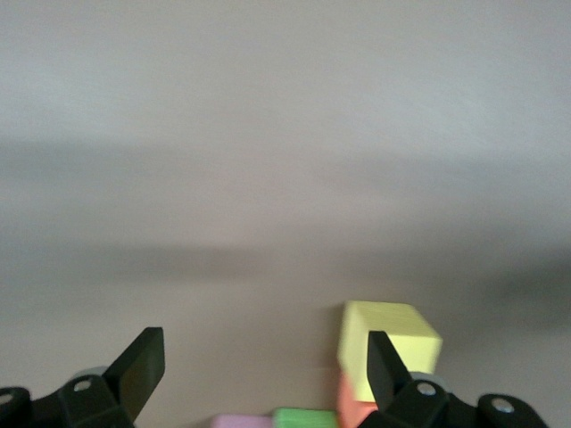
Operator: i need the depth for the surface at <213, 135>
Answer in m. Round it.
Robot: That's 0.28 metres.
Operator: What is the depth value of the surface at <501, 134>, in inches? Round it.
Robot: The surface at <501, 134> sits about 12 inches away.
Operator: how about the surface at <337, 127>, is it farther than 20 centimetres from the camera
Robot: yes
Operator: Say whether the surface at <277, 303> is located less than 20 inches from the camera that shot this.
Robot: yes
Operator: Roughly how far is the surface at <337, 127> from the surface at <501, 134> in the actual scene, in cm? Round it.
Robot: They're about 15 centimetres apart.
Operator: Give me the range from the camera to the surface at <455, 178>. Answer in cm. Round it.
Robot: 31 centimetres or so.
